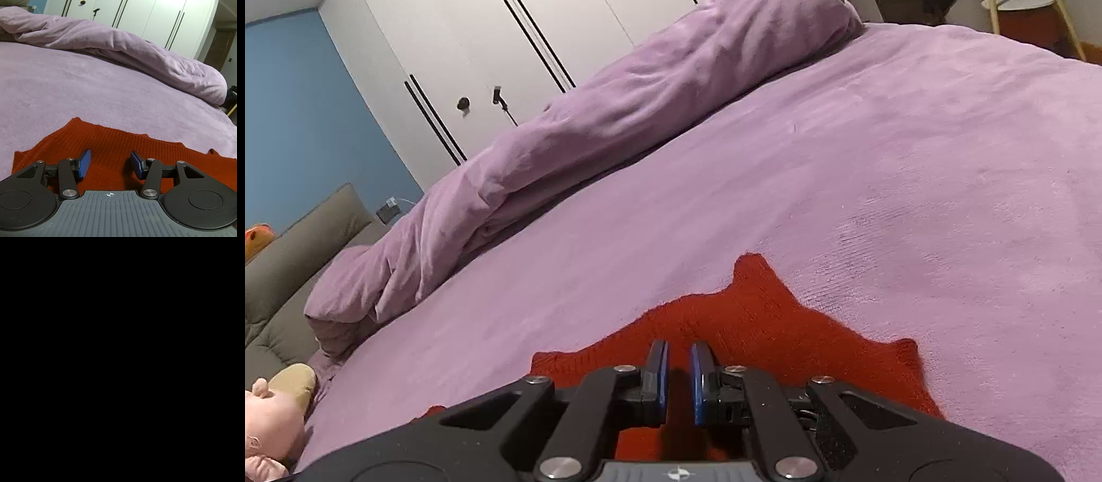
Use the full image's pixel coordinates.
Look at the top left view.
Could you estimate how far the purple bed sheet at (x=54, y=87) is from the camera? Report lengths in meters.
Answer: 0.251
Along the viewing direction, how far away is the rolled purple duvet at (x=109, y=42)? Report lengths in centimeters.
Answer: 53.9
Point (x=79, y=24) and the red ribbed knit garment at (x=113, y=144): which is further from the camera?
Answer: point (x=79, y=24)
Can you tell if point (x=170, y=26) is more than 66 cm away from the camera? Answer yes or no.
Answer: Yes.
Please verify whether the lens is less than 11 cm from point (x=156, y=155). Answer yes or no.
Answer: No.
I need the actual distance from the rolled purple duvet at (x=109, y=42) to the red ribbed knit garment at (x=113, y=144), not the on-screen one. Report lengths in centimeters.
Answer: 53.0
